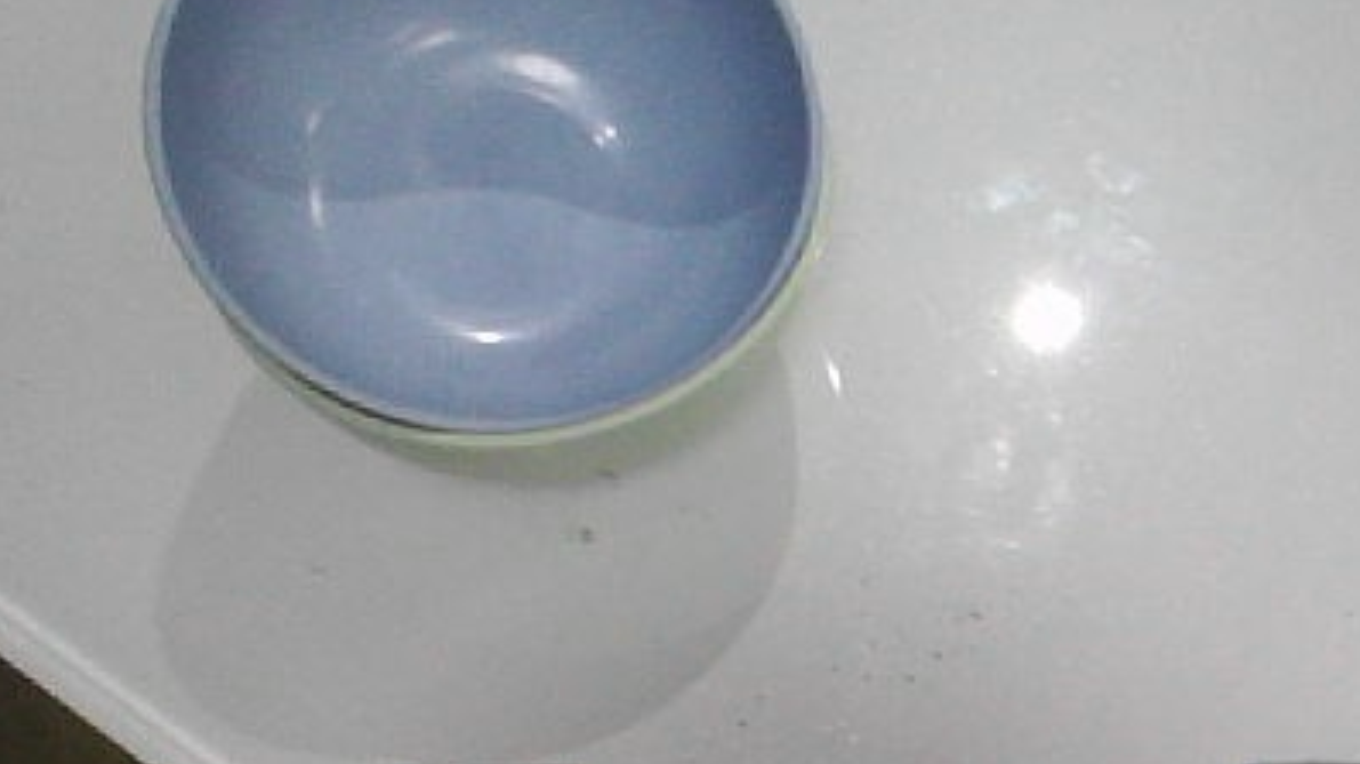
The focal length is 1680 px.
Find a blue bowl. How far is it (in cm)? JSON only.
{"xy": [488, 111], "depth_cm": 40.2}
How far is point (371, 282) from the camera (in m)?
0.387
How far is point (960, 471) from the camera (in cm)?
39.6
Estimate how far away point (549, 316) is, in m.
0.396
